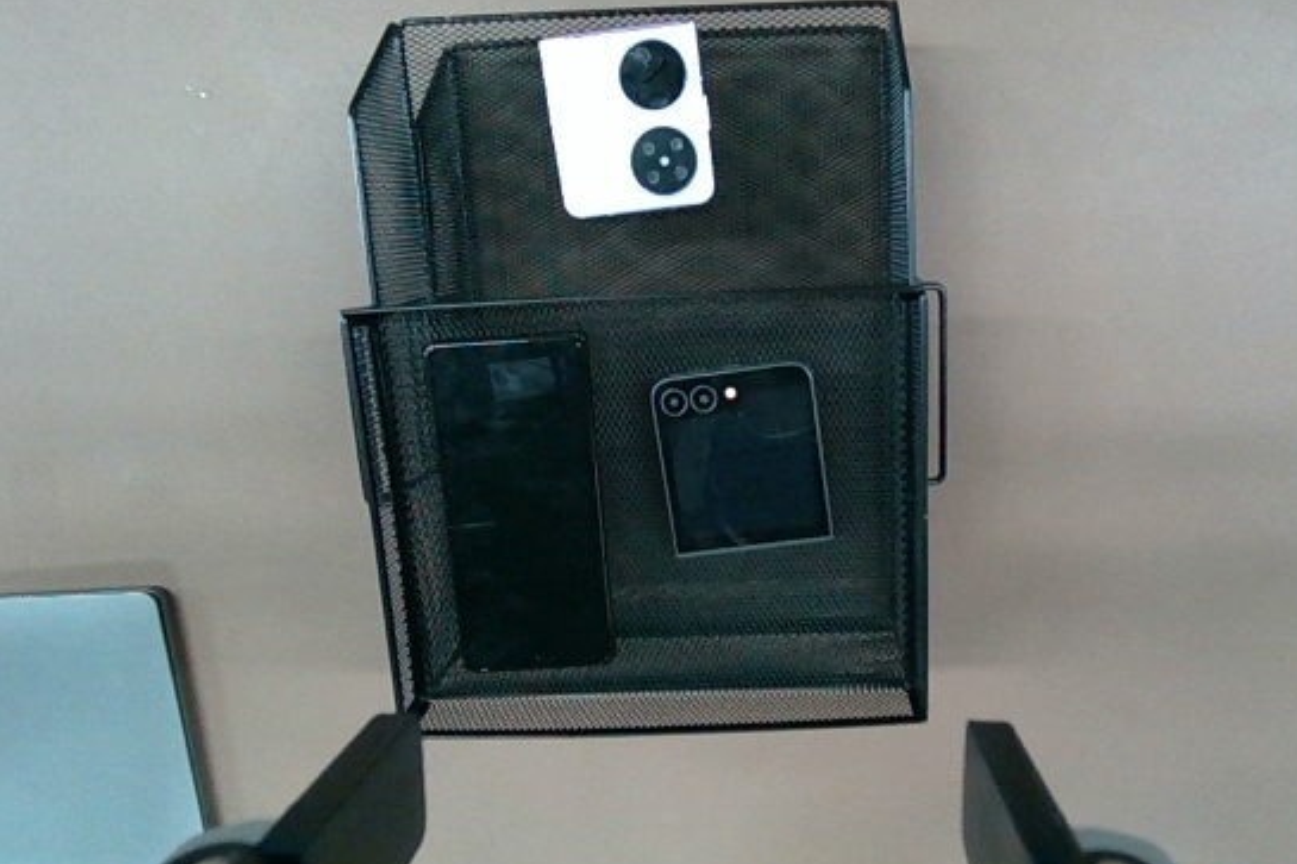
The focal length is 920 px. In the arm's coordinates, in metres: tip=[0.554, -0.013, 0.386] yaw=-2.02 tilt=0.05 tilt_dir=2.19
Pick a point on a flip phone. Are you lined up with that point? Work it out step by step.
Flip phone: at (746, 458)
Spot straight below the gripper: (747, 453)
Offset right in the picture ≈ 0.000 m
Offset up in the picture ≈ -0.002 m
Picture right, in the arm's axes = (cos(yaw), sin(yaw)) = (cos(-2.02), sin(-2.02)) = (-0.434, -0.901)
Picture up, in the arm's axes = (-sin(yaw), cos(yaw)) = (0.901, -0.434)
Move = offset right · picture right + offset up · picture up = 0.000 · (-0.434, -0.901) + (-0.002) · (0.901, -0.434) = (-0.002, 0.001) m
Target = tip + move = (0.554, -0.013) + (-0.002, 0.001) = (0.552, -0.012) m
Length of the move = √((-0.002)² + 0.001²) = 0.002 m
Lined up (within 0.02 m)? 0.002 < 0.02, so yes
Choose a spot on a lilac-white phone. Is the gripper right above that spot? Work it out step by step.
Lilac-white phone: at (629, 120)
Spot straight below the gripper: (747, 453)
Offset right in the picture ≈ -0.056 m
Offset up in the picture ≈ 0.150 m
Picture right, in the arm's axes = (cos(yaw), sin(yaw)) = (cos(-2.02), sin(-2.02)) = (-0.434, -0.901)
Picture up, in the arm's axes = (-sin(yaw), cos(yaw)) = (0.901, -0.434)
Move = offset right · picture right + offset up · picture up = -0.056 · (-0.434, -0.901) + 0.150 · (0.901, -0.434) = (0.159, -0.015) m
Target = tip + move = (0.554, -0.013) + (0.159, -0.015) = (0.713, -0.028) m
Length of the move = √(0.159² + (-0.015)²) = 0.160 m
Lined up (within 0.02 m)? 0.160 ≥ 0.02, so no
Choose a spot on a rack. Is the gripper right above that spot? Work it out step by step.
Rack: at (817, 191)
Spot straight below the gripper: (747, 453)
Offset right in the picture ≈ 0.037 m
Offset up in the picture ≈ 0.121 m
Picture right, in the arm's axes = (cos(yaw), sin(yaw)) = (cos(-2.02), sin(-2.02)) = (-0.434, -0.901)
Picture up, in the arm's axes = (-sin(yaw), cos(yaw)) = (0.901, -0.434)
Move = offset right · picture right + offset up · picture up = 0.037 · (-0.434, -0.901) + 0.121 · (0.901, -0.434) = (0.093, -0.086) m
Target = tip + move = (0.554, -0.013) + (0.093, -0.086) = (0.647, -0.099) m
Length of the move = √(0.093² + (-0.086)²) = 0.127 m
Lined up (within 0.02 m)? 0.127 ≥ 0.02, so no
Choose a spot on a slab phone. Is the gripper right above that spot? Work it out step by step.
Slab phone: at (517, 501)
Spot straight below the gripper: (747, 453)
Offset right in the picture ≈ -0.105 m
Offset up in the picture ≈ -0.024 m
Picture right, in the arm's axes = (cos(yaw), sin(yaw)) = (cos(-2.02), sin(-2.02)) = (-0.434, -0.901)
Picture up, in the arm's axes = (-sin(yaw), cos(yaw)) = (0.901, -0.434)
Move = offset right · picture right + offset up · picture up = -0.105 · (-0.434, -0.901) + (-0.024) · (0.901, -0.434) = (0.024, 0.105) m
Target = tip + move = (0.554, -0.013) + (0.024, 0.105) = (0.578, 0.092) m
Length of the move = √(0.024² + 0.105²) = 0.108 m
Lined up (within 0.02 m)? 0.108 ≥ 0.02, so no
